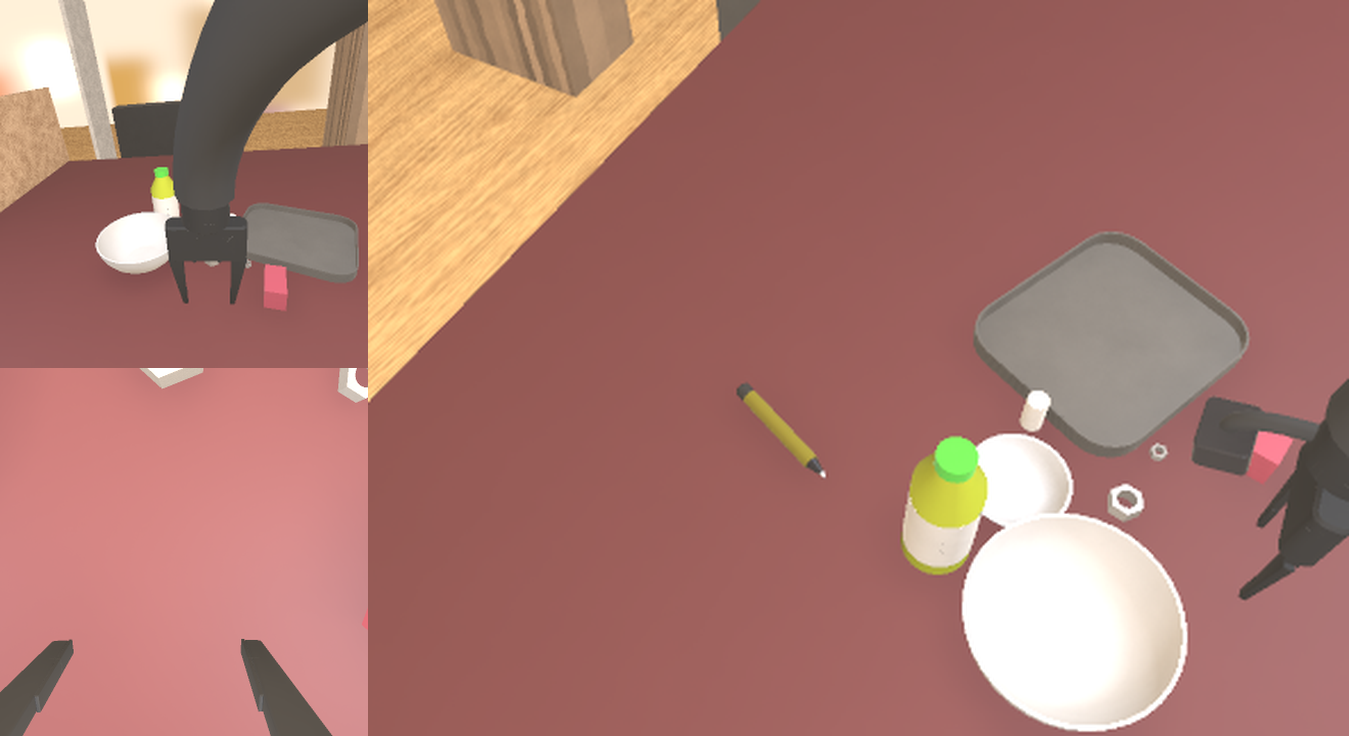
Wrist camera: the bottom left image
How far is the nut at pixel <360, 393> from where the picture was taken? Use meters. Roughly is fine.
0.10 meters or so.
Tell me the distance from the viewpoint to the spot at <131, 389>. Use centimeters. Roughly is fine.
The camera is 11 centimeters from the spot at <131, 389>.
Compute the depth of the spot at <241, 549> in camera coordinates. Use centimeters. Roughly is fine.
I'd say 12 centimeters.
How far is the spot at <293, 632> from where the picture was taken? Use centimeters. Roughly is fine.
It's about 13 centimeters away.
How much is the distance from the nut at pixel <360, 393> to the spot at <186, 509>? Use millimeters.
Estimated: 68 millimeters.
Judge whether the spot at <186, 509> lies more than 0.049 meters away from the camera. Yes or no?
Yes
